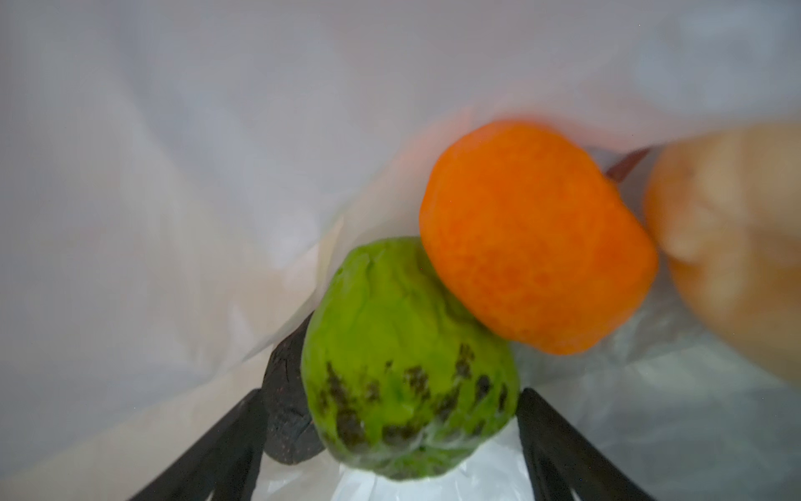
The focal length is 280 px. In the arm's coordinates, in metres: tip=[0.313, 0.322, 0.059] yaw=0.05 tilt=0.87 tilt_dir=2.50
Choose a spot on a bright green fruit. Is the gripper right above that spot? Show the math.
Bright green fruit: at (404, 347)
Spot straight below the gripper: (394, 406)
Offset right in the picture ~ 0.022 m
Offset up in the picture ~ 0.027 m
Picture right, in the arm's axes = (cos(yaw), sin(yaw)) = (cos(0.05), sin(0.05)) = (0.999, 0.050)
Picture up, in the arm's axes = (-sin(yaw), cos(yaw)) = (-0.050, 0.999)
Move = offset right * picture right + offset up * picture up = 0.022 * (0.999, 0.050) + 0.027 * (-0.050, 0.999) = (0.021, 0.028) m
New position = tip + move = (0.313, 0.322) + (0.021, 0.028) = (0.334, 0.350) m
Length of the move = sqrt(0.021**2 + 0.028**2) = 0.035 m
Lined up (within 0.02 m)? 0.035 >= 0.02, so no
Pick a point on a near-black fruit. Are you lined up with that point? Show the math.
Near-black fruit: at (286, 412)
Spot straight below the gripper: (394, 406)
Offset right in the picture ~ -0.067 m
Offset up in the picture ~ -0.023 m
Picture right, in the arm's axes = (cos(yaw), sin(yaw)) = (cos(0.05), sin(0.05)) = (0.999, 0.050)
Picture up, in the arm's axes = (-sin(yaw), cos(yaw)) = (-0.050, 0.999)
Move = offset right * picture right + offset up * picture up = -0.067 * (0.999, 0.050) + (-0.023) * (-0.050, 0.999) = (-0.066, -0.026) m
New position = tip + move = (0.313, 0.322) + (-0.066, -0.026) = (0.247, 0.296) m
Length of the move = sqrt((-0.066)**2 + (-0.026)**2) = 0.071 m
Lined up (within 0.02 m)? 0.071 >= 0.02, so no
